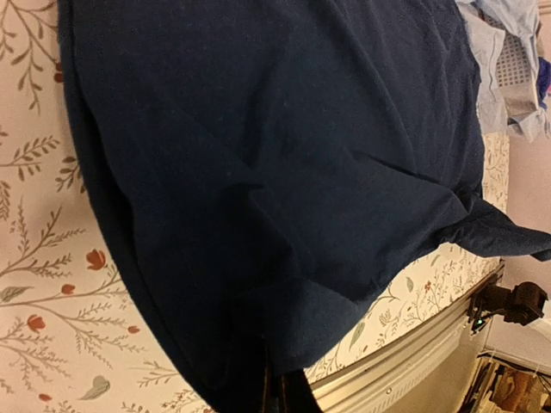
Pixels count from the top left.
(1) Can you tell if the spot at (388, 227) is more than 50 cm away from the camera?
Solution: no
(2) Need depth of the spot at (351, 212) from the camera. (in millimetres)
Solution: about 241 mm
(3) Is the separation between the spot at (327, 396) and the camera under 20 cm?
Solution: no
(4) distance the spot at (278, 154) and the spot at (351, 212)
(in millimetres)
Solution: about 87 mm
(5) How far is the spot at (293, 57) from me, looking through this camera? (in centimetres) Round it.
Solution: about 19 cm
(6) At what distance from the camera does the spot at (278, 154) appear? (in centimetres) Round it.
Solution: about 20 cm
